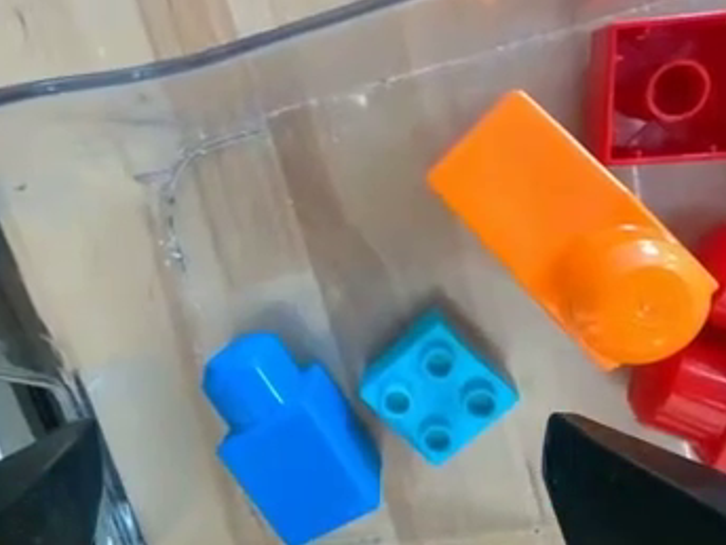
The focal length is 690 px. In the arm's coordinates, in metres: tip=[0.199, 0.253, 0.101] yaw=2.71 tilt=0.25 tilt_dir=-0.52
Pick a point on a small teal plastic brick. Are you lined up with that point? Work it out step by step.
Small teal plastic brick: at (431, 387)
Spot straight below the gripper: (399, 284)
Error right in the image ≈ 0.012 m
Error up in the image ≈ -0.022 m
Image right, in the arm's axes = (cos(yaw), sin(yaw)) = (cos(2.71), sin(2.71)) = (-0.908, 0.418)
Image up, in the arm's axes = (-sin(yaw), cos(yaw)) = (-0.418, -0.908)
Move = error right · image right + error up · image up = 0.012 · (-0.908, 0.418) + (-0.022) · (-0.418, -0.908) = (-0.002, 0.025) m
Goal = tip + move = (0.199, 0.253) + (-0.002, 0.025) = (0.197, 0.278) m
Distance to move = √((-0.002)² + 0.025²) = 0.025 m
Lined up (within 0.02 m)? 0.025 ≥ 0.02, so no
